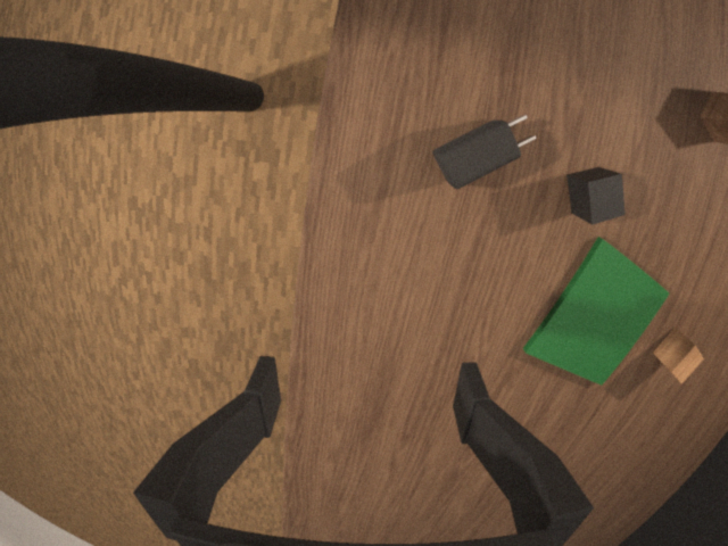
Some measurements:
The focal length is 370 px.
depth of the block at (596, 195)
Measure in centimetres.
roughly 18.1 cm
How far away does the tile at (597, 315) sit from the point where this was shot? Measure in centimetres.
roughly 23.7 cm
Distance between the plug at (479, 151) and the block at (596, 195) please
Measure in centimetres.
roughly 7.9 cm
